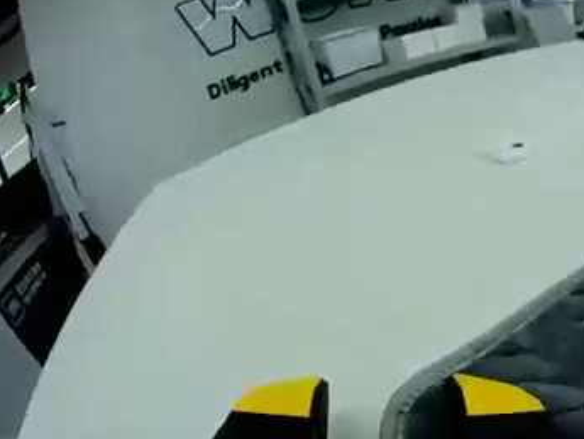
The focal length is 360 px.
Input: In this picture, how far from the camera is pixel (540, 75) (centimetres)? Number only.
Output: 47.3
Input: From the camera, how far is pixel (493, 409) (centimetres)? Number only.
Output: 7.5
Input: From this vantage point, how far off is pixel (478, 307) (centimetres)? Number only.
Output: 13.9
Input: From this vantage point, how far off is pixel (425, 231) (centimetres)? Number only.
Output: 21.2
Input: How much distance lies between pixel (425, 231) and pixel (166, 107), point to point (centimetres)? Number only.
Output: 238.3
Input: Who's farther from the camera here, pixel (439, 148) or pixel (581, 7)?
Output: pixel (581, 7)
